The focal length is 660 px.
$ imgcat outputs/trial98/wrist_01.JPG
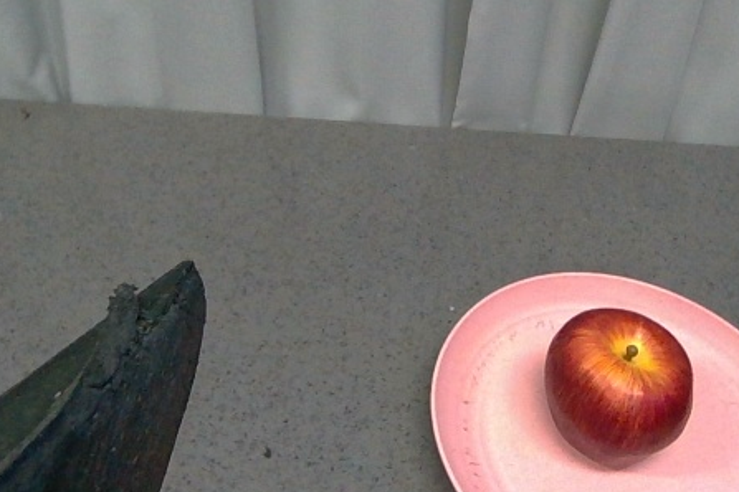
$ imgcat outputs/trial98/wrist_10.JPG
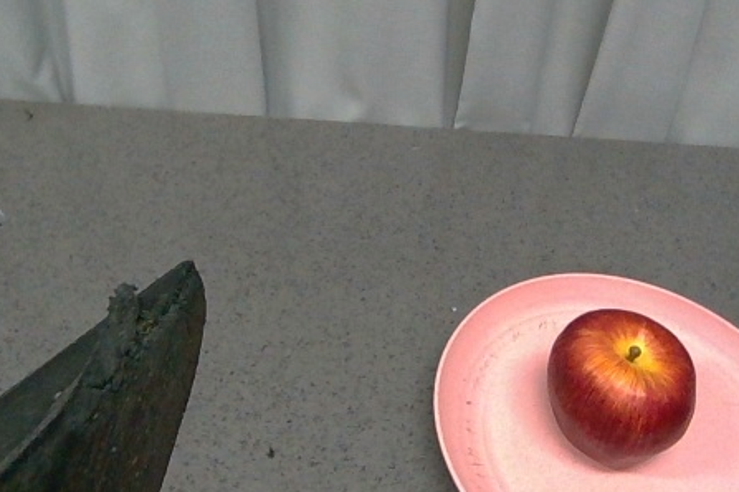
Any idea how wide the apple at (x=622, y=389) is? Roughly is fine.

About 0.08 m across.

